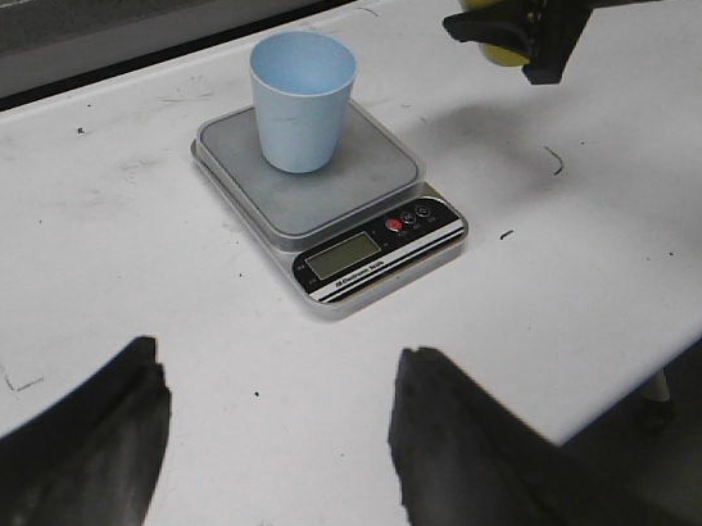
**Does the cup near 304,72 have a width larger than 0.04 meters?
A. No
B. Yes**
B.

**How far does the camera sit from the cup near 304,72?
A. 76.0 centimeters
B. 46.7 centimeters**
B.

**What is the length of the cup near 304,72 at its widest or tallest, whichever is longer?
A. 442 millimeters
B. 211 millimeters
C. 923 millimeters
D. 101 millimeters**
D.

